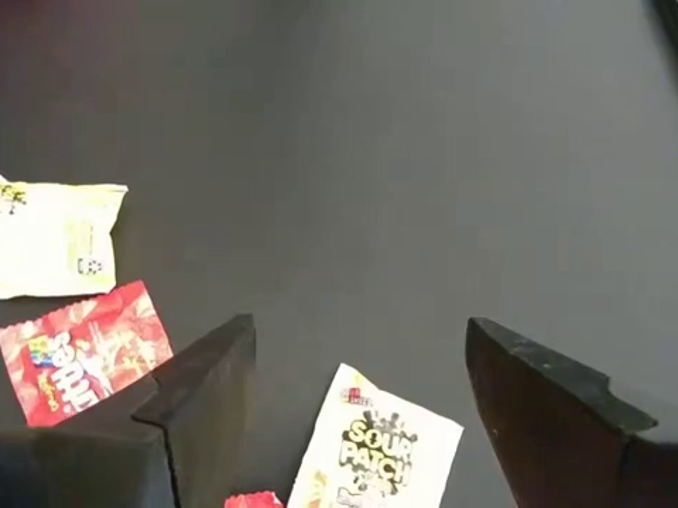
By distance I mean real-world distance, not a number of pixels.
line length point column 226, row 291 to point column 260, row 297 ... 0.019 m
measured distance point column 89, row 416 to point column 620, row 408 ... 0.073 m
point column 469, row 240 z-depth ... 0.307 m
